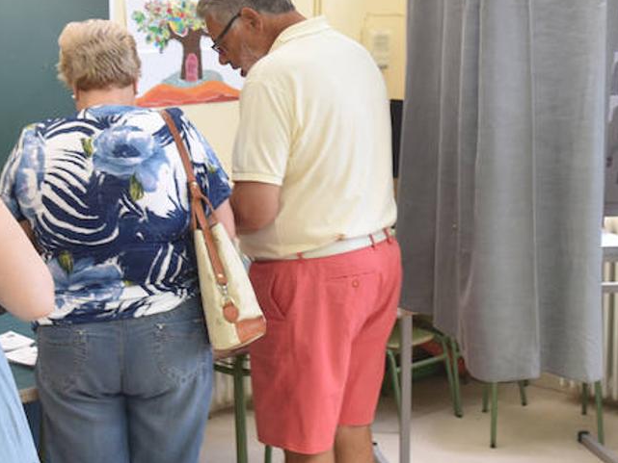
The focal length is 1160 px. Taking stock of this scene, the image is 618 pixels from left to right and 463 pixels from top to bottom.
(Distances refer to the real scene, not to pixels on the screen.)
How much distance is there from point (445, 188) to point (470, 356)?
0.44 m

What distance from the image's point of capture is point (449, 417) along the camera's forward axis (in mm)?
4306

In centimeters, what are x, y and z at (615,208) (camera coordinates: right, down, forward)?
(86, -7, 336)

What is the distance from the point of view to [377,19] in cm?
449

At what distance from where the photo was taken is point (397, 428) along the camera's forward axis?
417 cm

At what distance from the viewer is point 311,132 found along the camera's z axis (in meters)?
2.47

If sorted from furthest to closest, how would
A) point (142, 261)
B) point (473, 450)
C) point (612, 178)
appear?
point (473, 450) > point (612, 178) > point (142, 261)

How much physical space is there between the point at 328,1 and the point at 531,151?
1.61 m

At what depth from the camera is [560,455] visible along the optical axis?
13.0 feet

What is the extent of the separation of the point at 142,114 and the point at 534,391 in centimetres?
285

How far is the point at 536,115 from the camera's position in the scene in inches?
117

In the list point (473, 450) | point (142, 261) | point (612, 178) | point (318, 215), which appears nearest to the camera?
point (142, 261)

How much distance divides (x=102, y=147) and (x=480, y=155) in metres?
1.14

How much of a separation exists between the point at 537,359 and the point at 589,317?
0.56 feet

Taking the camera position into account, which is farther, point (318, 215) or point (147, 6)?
point (147, 6)

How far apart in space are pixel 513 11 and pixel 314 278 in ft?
2.83

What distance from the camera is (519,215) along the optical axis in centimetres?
295

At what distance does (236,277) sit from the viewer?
7.35ft

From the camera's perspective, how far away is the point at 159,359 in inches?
87.6

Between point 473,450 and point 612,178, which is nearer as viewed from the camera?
point 612,178

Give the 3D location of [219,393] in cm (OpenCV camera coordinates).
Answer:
(-32, 58, 416)

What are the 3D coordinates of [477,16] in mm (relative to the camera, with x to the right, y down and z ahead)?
(418, -534, 2906)

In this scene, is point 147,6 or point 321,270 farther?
point 147,6
